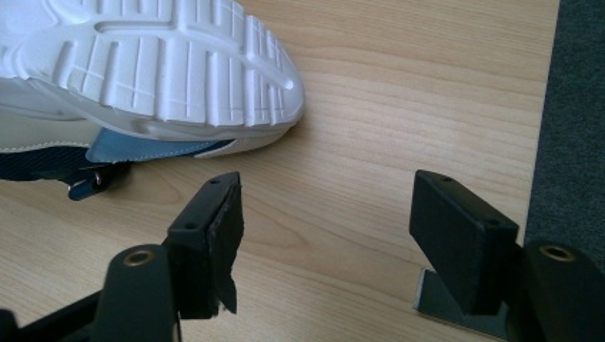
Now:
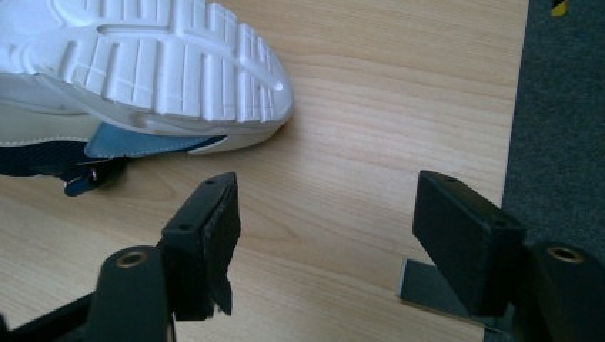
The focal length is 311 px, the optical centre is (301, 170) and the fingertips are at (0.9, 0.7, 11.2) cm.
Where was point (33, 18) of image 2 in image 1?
[27, 15]
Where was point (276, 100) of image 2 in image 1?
[286, 100]
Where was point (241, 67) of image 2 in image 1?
[249, 65]
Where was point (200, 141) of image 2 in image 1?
[206, 146]
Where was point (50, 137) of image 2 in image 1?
[50, 143]
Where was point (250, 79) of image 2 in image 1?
[259, 78]
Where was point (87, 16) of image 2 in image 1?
[84, 12]
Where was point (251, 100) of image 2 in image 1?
[260, 101]
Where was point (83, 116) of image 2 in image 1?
[82, 121]
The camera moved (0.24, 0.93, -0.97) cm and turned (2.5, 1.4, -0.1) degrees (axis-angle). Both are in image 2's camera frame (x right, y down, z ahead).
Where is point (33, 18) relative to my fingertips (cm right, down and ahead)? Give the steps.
Same point in image 1: (27, 15)
Lens distortion: small
With the camera's turn undone = (27, 15) rotated by (-2.5, -1.4, 0.1) degrees = (19, 28)
Disparity in x = 19 - 33 = -14 px
Pixels from centre = 19 - 301 = -282 px
Depth = (focal length * move right - pixels from centre * move ahead) / disparity = (311 * 0.24 - (-282) * (-0.97)) / (-14) = (74.64 - 273.54) / (-14) = -198.9 / (-14) = 14.2 cm
Right of the camera = (x - centre x) * depth / focal length = (33 - 301) * 14.2 / 311 = -12.2 cm
Down from the camera = (y - centre y) * depth / focal length = (18 - 170) * 14.2 / 311 = -6.9 cm
Offset = (right, down, depth) - fingertips = (-12.2, -6.9, 14.2) - (0.9, 0.7, 11.2) = (-13.1, -7.6, 3.0) cm
Between the fingers? no
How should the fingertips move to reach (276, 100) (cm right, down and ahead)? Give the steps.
Same point in image 1: (286, 100)
Lens distortion: small
With the camera's turn undone = (286, 100) rotated by (-2.5, -1.4, 0.1) degrees = (279, 114)
Disparity in y = 114 - 100 = 14 px
Pixels from centre = 114 - 170 = -56 px
Depth = (focal length * move down - pixels from centre * move ahead) / disparity = (311 * 0.93 - (-56) * (-0.97)) / 14 = (289.23 - 54.32) / 14 = 234.91 / 14 = 16.8 cm
Right of the camera = (x - centre x) * depth / focal length = (276 - 301) * 16.8 / 311 = -1.4 cm
Down from the camera = (y - centre y) * depth / focal length = (100 - 170) * 16.8 / 311 = -3.8 cm
Offset = (right, down, depth) - fingertips = (-1.4, -3.8, 16.8) - (0.9, 0.7, 11.2) = (-2.3, -4.5, 5.6) cm
Between the fingers? no
